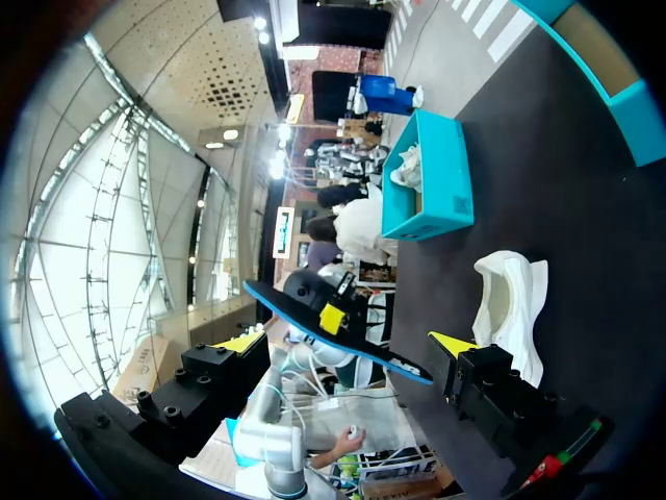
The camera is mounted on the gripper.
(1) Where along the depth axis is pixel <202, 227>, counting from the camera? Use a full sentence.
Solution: The depth of pixel <202, 227> is 5.43 m.
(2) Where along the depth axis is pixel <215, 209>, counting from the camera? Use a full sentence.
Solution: By my estimate, pixel <215, 209> is 5.91 m from the camera.
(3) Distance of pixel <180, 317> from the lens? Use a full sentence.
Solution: The depth at pixel <180, 317> is 4.39 m.
